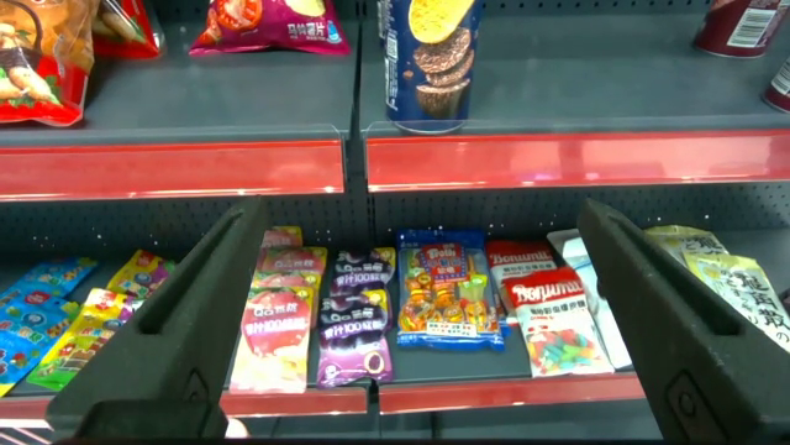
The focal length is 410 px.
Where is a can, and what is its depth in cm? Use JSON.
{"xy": [432, 25], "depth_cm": 25.1}
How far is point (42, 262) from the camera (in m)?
0.813
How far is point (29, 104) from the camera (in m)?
0.314
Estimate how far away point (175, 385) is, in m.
0.074
